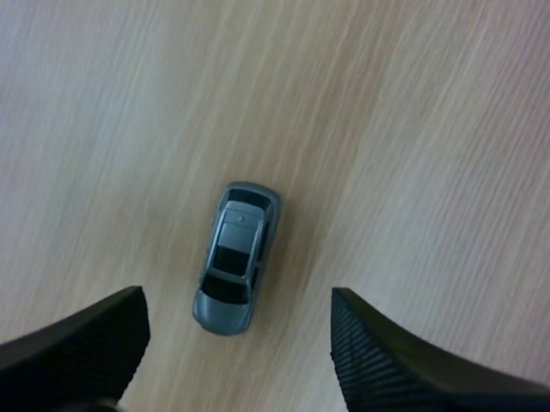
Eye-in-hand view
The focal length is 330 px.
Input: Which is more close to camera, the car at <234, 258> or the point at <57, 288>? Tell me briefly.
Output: Looks like the car at <234, 258>.
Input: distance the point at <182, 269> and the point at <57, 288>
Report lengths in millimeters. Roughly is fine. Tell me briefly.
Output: Estimated: 62 millimetres.
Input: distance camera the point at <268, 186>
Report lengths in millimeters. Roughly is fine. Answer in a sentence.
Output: The depth is 154 millimetres.
